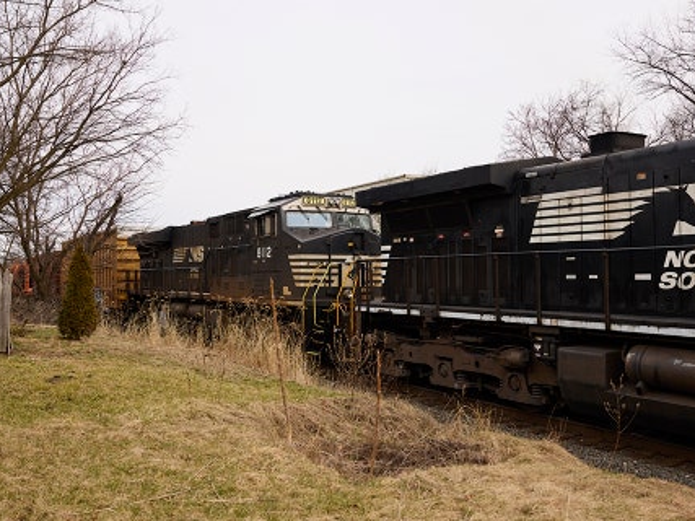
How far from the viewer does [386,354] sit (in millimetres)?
12319

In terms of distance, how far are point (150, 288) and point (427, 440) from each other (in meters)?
18.6

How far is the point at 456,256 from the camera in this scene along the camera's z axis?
10670 mm

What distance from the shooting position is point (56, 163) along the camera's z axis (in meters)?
14.6

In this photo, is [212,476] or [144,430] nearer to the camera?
[212,476]

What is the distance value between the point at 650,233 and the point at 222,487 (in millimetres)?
6001

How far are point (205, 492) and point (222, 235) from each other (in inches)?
565

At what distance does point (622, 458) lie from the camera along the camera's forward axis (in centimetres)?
751

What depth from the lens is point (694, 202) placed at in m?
8.06

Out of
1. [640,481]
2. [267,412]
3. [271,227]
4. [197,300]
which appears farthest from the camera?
[197,300]

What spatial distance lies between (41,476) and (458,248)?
24.5 ft

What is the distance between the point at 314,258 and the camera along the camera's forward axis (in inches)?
602

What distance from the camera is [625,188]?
352 inches

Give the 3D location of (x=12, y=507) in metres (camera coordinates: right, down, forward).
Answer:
(-2.20, 1.62, 4.66)

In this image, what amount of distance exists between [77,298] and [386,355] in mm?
6805

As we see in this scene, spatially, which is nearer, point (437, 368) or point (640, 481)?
point (640, 481)

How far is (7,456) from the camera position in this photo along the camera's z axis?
5.83 m

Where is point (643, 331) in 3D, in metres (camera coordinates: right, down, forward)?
(3.20, 0.77, 7.66)

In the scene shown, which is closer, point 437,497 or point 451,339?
point 437,497

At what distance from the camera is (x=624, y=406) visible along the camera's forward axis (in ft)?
25.2

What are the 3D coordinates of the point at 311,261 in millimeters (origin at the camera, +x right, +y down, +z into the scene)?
(-773, 18, 15282)

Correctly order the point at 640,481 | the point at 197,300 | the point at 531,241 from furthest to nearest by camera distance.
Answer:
the point at 197,300 → the point at 531,241 → the point at 640,481

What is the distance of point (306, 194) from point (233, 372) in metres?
5.83
